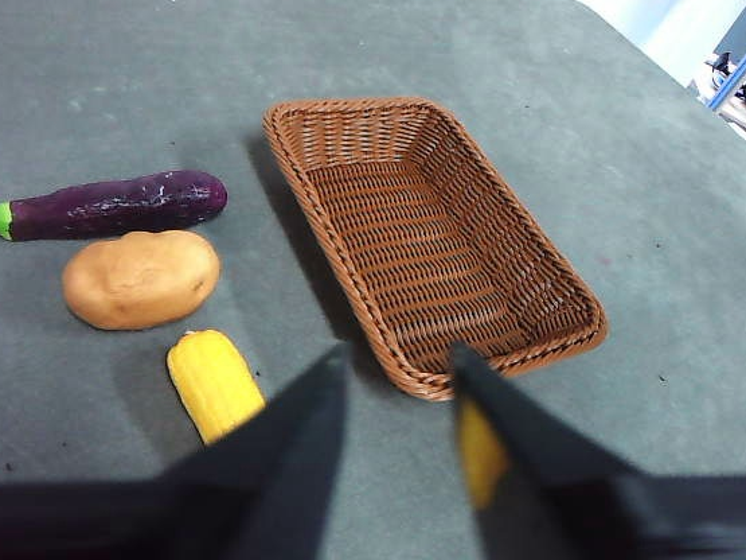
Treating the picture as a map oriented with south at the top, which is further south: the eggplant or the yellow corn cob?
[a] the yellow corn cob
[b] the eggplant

b

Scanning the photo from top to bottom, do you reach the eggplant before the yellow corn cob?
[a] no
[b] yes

b

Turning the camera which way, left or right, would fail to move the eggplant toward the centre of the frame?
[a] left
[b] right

b

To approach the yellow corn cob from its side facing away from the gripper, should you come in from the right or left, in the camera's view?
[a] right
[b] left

b

